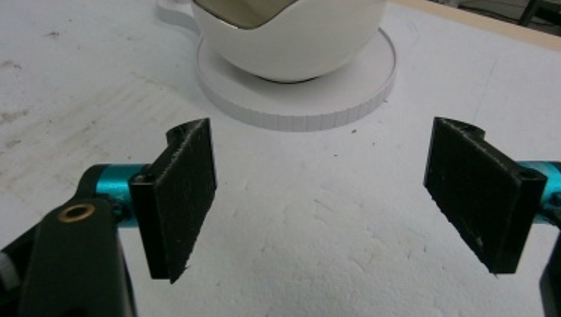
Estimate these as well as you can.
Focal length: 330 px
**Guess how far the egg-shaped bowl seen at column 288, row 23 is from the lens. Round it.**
The egg-shaped bowl seen at column 288, row 23 has a depth from the camera of 18 centimetres.

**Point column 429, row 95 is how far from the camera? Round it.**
Looking through the camera, point column 429, row 95 is about 26 centimetres away.

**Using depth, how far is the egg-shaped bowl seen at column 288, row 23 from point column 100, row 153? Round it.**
The distance of the egg-shaped bowl seen at column 288, row 23 from point column 100, row 153 is about 15 centimetres.

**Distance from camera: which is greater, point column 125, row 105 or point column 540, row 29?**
Between point column 125, row 105 and point column 540, row 29, the more distant from the lens is point column 540, row 29.

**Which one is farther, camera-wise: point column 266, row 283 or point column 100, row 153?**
Ranking point column 266, row 283 and point column 100, row 153 by depth, the farther comes out as point column 100, row 153.

